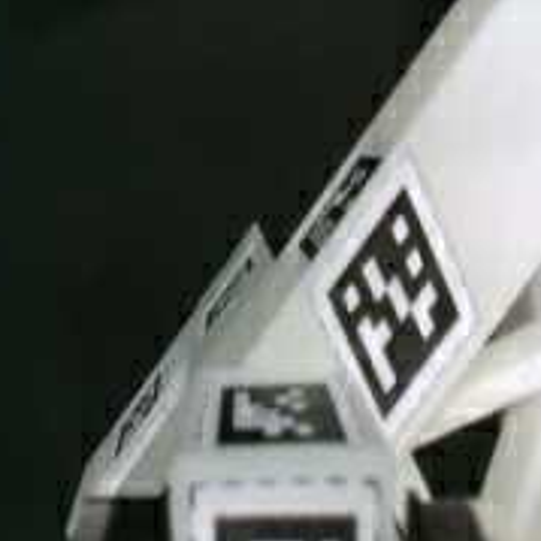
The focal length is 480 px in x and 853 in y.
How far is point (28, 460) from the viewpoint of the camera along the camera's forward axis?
19.5 cm

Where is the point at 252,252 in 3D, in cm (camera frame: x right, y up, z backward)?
(-0.6, 0.4, -16.6)

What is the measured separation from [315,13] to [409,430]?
11.6cm

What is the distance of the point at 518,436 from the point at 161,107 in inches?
5.42

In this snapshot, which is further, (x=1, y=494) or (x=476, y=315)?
(x=1, y=494)

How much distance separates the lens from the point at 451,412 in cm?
11.3

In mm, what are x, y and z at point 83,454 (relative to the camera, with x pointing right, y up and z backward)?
(-78, -43, -197)

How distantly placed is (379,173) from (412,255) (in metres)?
0.012

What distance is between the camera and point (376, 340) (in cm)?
10.0

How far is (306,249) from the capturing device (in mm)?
109

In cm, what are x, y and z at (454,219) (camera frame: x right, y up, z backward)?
(3.8, 0.6, -9.9)

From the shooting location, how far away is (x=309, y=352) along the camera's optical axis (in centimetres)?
10.0

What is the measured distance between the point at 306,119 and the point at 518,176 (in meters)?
0.103

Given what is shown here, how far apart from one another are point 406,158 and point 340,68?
100 millimetres

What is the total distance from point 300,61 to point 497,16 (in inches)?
3.99

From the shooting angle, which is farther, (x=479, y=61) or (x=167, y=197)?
(x=167, y=197)

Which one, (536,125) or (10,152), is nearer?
(536,125)

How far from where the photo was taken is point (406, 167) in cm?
9.8

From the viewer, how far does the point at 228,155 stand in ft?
0.628

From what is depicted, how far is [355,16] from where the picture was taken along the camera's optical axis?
0.191 metres

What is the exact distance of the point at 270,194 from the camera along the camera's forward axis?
0.194m
